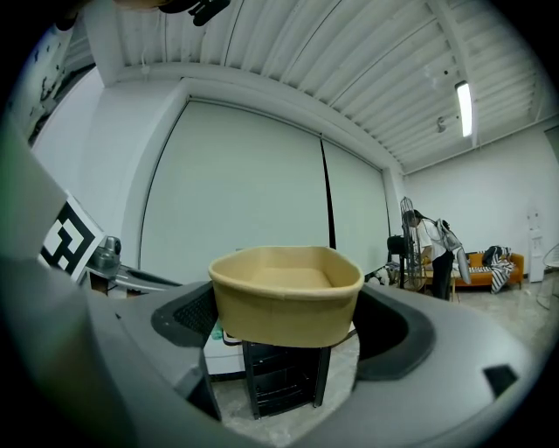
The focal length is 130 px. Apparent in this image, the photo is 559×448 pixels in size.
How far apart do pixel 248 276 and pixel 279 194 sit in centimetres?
116.2

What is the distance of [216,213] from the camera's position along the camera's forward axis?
3.227 ft

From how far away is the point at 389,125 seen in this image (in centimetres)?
157.8

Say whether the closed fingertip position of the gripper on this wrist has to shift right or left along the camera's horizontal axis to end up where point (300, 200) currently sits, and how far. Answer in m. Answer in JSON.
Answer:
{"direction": "right", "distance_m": 0.193}

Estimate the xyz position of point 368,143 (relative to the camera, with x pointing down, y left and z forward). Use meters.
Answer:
(-1.368, -1.533, 1.903)

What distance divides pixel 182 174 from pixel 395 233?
3332mm

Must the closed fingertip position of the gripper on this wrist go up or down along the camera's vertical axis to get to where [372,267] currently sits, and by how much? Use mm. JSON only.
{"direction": "down", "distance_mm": 646}

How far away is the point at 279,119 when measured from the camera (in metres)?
1.429

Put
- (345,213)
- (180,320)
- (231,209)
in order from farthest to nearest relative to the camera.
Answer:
(345,213), (231,209), (180,320)

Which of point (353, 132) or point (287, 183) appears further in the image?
point (353, 132)

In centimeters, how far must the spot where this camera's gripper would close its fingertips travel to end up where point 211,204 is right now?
105.2

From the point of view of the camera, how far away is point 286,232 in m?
1.202

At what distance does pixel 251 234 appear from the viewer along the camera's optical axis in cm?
106.9

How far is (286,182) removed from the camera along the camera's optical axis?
1.307 m

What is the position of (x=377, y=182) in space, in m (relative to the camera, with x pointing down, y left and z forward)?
(-0.771, -1.919, 2.247)

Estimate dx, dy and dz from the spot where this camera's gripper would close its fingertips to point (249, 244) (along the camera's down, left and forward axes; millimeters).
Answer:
(138, 257, 939)

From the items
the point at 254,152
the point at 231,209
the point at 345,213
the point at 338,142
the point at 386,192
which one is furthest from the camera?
the point at 386,192

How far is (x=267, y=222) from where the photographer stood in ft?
3.756

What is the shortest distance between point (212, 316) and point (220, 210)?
104.6cm

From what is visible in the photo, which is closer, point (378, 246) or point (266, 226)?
point (266, 226)

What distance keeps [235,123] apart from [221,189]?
800 mm

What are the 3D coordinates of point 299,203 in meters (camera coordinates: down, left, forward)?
(-0.178, -0.175, 1.317)

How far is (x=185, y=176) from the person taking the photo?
0.922 m

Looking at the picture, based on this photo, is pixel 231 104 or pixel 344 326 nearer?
pixel 344 326

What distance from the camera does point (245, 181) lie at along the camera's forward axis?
1.133 metres

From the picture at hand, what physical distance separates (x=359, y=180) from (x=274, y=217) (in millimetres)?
1628

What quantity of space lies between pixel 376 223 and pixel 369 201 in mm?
396
